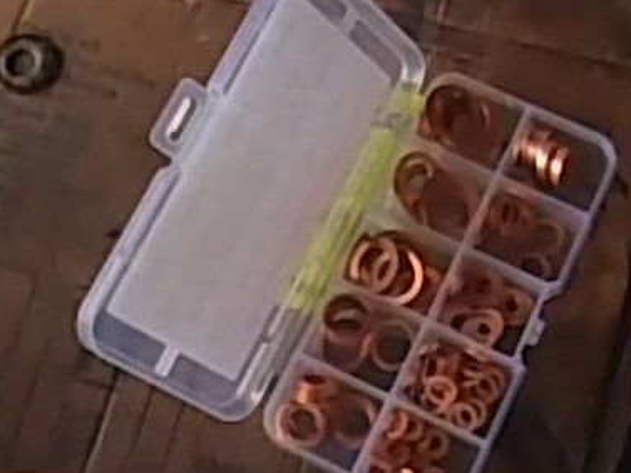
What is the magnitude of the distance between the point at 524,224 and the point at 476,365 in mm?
47

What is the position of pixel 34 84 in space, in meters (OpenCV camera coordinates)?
(-0.091, -0.050, 0.402)

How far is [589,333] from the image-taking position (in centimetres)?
37.9

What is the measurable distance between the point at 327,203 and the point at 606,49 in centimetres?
10.8

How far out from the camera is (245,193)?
0.355 metres

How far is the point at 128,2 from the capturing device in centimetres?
41.0

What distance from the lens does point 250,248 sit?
36.2 centimetres

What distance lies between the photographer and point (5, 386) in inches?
14.97

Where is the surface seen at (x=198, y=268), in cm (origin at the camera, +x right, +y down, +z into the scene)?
(-3.3, 0.9, 34.8)

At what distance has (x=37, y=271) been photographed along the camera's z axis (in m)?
0.388

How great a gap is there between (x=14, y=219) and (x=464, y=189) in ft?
0.468

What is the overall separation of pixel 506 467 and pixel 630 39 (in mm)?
147

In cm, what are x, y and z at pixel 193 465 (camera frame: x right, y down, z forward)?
(-3.7, 7.0, 37.6)

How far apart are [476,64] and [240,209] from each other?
9.9 cm

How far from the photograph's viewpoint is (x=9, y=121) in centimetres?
40.0

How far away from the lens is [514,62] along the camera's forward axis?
1.293 feet

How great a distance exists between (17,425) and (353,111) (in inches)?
5.47

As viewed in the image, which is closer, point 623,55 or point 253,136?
point 253,136

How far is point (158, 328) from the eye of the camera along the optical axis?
0.341 metres
